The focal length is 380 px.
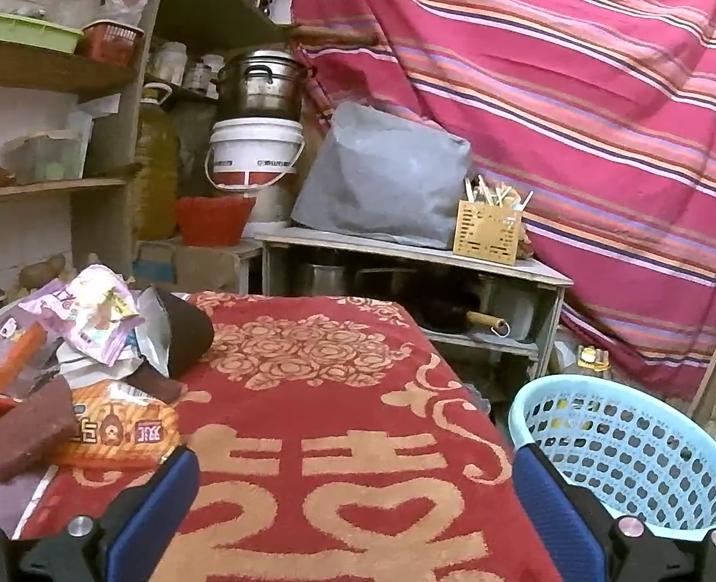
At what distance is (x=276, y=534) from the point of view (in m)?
0.170

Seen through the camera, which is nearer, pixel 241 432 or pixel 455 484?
pixel 455 484

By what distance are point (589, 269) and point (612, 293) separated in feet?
0.411

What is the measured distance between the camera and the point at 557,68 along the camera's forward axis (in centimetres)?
97.1

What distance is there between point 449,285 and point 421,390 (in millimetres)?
766

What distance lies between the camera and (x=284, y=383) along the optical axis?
338mm

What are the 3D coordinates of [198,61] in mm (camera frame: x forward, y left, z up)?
(1113, 569, 854)

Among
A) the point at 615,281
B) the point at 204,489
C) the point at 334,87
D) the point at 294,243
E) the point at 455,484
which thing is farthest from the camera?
the point at 334,87

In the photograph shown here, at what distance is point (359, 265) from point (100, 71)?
35.04 inches

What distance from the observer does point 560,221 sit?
107.5cm

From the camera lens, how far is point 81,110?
76.2 cm

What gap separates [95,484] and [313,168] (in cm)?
102.4

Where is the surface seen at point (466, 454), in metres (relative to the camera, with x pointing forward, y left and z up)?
(0.250, -0.080, -0.117)

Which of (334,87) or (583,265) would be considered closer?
(583,265)

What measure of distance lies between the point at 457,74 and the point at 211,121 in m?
0.837

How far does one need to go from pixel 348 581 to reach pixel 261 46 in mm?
1562

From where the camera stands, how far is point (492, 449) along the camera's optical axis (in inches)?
10.01

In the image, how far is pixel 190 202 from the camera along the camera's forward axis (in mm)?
875

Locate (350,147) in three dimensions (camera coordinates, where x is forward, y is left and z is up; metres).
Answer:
(0.942, 0.019, 0.375)

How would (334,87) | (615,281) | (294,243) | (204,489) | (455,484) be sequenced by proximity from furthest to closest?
(334,87) → (615,281) → (294,243) → (455,484) → (204,489)

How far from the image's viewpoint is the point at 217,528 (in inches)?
6.55

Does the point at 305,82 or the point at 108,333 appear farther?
the point at 305,82

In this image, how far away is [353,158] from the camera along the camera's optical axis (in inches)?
37.21
